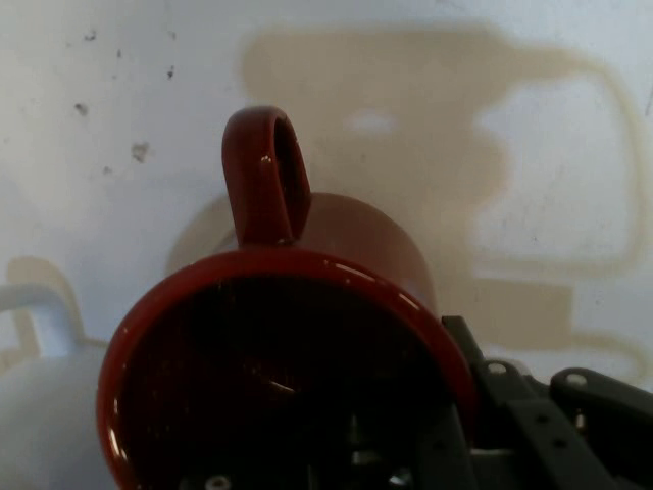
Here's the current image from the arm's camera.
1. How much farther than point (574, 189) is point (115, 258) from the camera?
38 mm.
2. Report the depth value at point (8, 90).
246 mm.
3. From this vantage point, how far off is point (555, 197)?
226 mm.
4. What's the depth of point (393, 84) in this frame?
223 mm.
